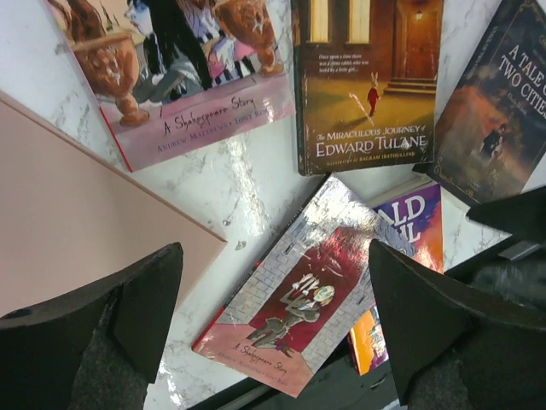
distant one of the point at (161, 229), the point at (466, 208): the point at (466, 208)
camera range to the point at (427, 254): 35.9 centimetres
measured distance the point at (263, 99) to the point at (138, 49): 8.8 centimetres
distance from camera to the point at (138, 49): 21.2 centimetres
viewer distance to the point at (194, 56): 22.3 centimetres
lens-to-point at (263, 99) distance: 24.5 centimetres
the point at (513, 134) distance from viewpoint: 36.9 centimetres
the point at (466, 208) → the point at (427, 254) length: 9.6 centimetres
